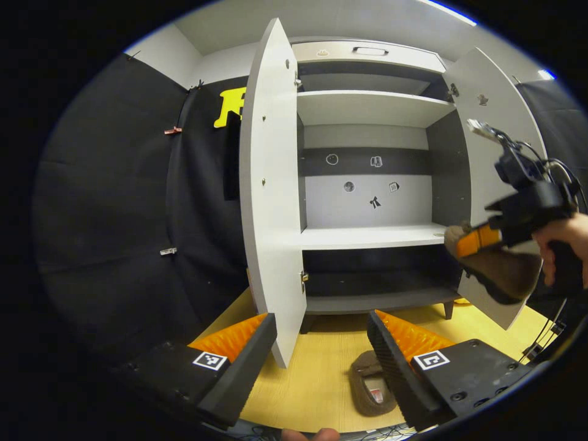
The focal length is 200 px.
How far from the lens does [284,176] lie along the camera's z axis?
0.339 meters

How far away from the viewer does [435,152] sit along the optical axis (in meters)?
0.537

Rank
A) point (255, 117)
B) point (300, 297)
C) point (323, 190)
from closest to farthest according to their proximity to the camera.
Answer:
point (255, 117), point (300, 297), point (323, 190)

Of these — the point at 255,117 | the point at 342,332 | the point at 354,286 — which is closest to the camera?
the point at 255,117

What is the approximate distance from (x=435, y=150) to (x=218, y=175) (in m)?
0.996

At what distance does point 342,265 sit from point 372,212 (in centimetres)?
25.6

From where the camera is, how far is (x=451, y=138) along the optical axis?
1.354ft

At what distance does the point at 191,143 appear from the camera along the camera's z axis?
0.906 metres

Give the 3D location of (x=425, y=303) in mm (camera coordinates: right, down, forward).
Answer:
(346, 258, 394)

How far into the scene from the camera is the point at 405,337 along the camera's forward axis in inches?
3.34

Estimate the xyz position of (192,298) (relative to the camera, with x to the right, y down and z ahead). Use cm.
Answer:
(-61.5, 50.7, 95.9)

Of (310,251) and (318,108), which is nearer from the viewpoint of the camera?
(318,108)

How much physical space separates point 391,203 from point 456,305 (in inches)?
20.42

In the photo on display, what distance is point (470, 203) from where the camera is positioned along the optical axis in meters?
0.371

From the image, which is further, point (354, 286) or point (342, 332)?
point (354, 286)

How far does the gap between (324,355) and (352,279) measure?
0.306 metres

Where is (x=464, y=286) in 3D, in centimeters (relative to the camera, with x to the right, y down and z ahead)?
(46.0, 20.9, 35.5)

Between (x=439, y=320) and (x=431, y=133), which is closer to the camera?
(x=439, y=320)

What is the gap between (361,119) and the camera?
1.907ft

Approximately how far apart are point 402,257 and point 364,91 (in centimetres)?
66.8

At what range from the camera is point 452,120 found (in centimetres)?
37.6

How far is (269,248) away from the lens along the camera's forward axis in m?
0.255

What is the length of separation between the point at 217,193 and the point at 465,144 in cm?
107.1
